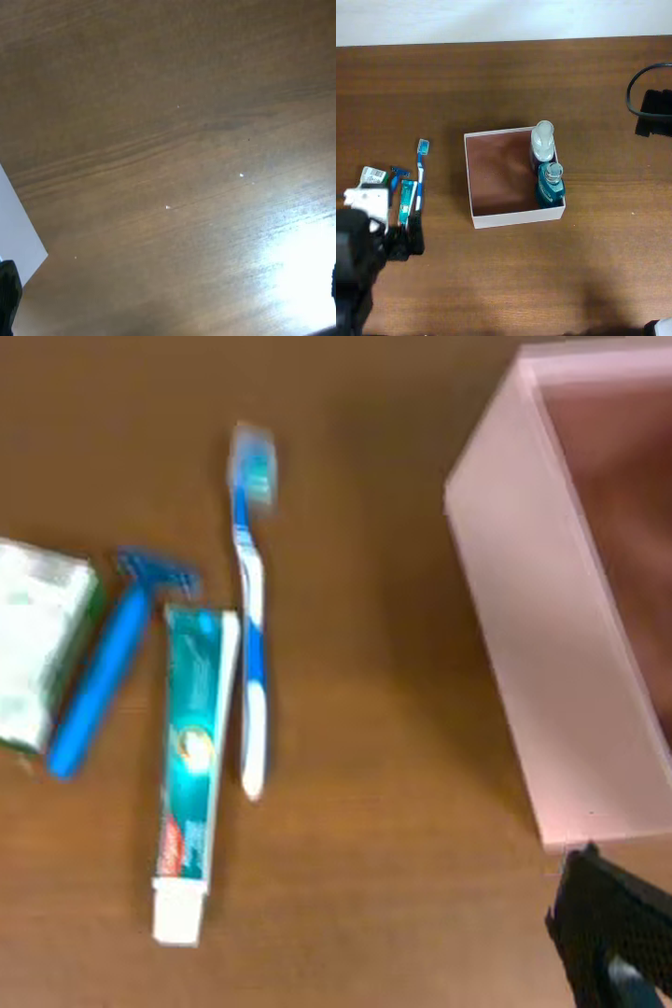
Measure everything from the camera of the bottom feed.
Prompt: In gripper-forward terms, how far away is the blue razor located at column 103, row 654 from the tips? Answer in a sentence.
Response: The fingertips would come level with the blue razor located at column 103, row 654 after a forward move of 0.178 meters.

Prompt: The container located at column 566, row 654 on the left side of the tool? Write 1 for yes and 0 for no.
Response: 0

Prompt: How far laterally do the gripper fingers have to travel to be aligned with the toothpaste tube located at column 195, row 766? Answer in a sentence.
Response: The arm's lateral step to align the jaws with the toothpaste tube located at column 195, row 766 is 0.031 meters to the left.

